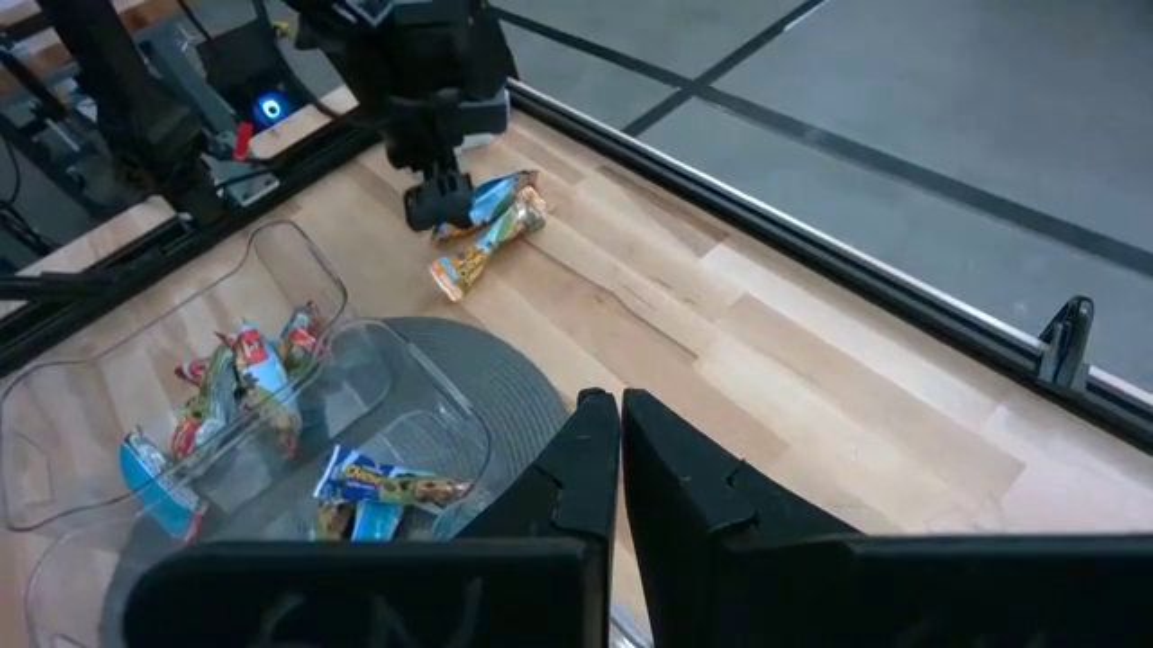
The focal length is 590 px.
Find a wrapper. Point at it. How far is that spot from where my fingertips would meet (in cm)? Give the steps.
Where the fingertips would meet: pixel (630, 419), depth: about 10.9 cm
Wrapper: pixel (458, 269), depth: about 54.9 cm
Forward = object depth - fingertip depth = 54.9 - 10.9 = 44.0 cm
Right of the fingertips: about -11.7 cm
Down from the fingertips: about -6.5 cm
Total distance = sqrt(forward^2 + right^2 + down^2) = sqrt(44.0^2 + (-11.7)^2 + (-6.5)^2) = 46.0 cm
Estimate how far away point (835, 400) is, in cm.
41.9
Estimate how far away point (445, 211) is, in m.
0.48
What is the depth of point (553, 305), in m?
0.53
